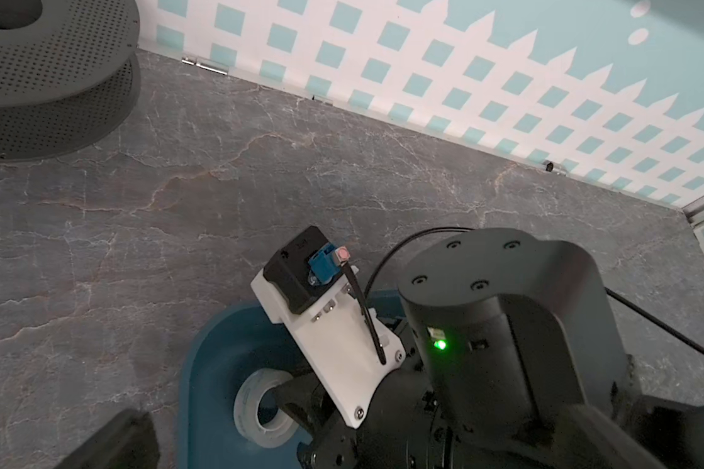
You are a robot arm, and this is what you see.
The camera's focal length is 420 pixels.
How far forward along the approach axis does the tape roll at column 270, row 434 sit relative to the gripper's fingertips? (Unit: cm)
13.4 centimeters forward.

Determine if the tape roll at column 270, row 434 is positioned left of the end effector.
yes

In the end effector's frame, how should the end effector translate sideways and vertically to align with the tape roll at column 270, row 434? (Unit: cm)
5.6 centimeters left / 19.0 centimeters down.

